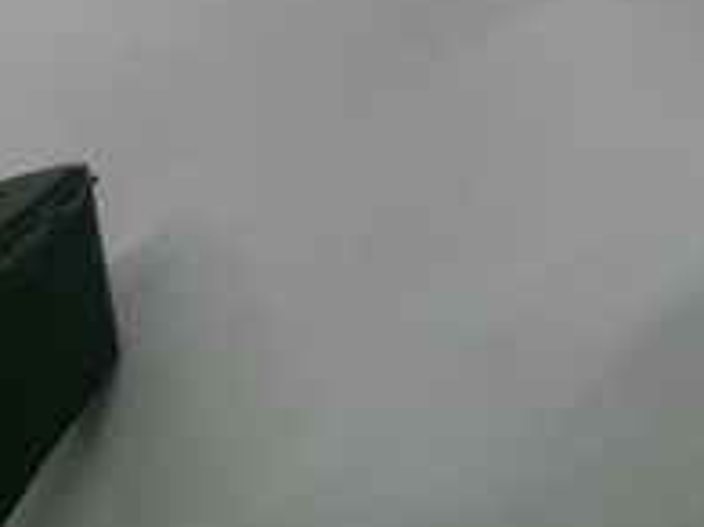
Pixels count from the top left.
Input: which one is more distant point (1, 467) or point (225, 268)
Output: Point (225, 268).
Input: How far back from the lens is point (268, 279)?
Output: 10.3 centimeters.
Input: What's the depth of point (34, 124) in this frame?
Output: 11.4 centimeters.
Input: How far does the camera sit from point (106, 330)?
Output: 8.9 centimeters.
Input: If you stretched a string from point (586, 420) straight to point (268, 279), how long would it be?
Output: 4.3 centimeters.
